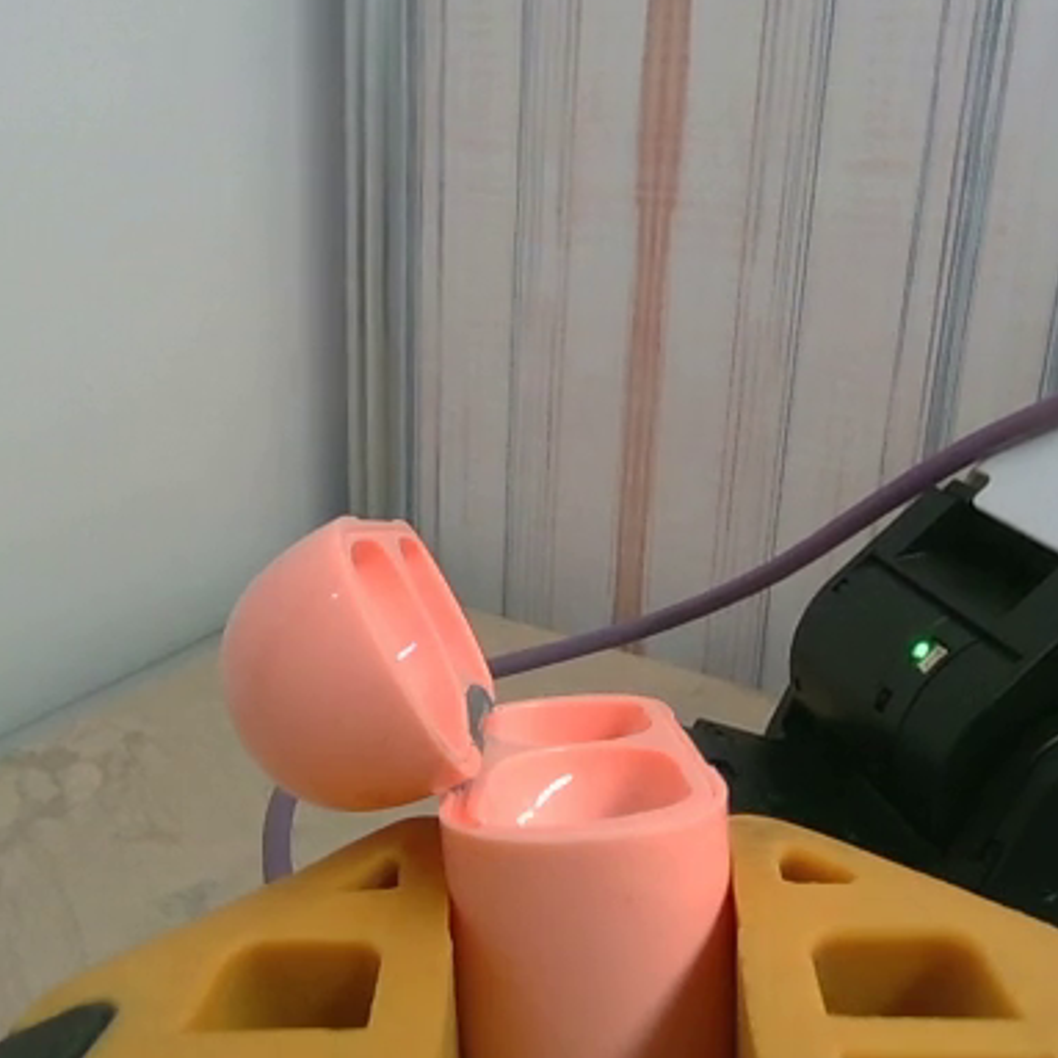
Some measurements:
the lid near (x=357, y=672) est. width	21 mm
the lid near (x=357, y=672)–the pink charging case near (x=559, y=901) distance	20 mm
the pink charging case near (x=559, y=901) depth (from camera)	70 mm
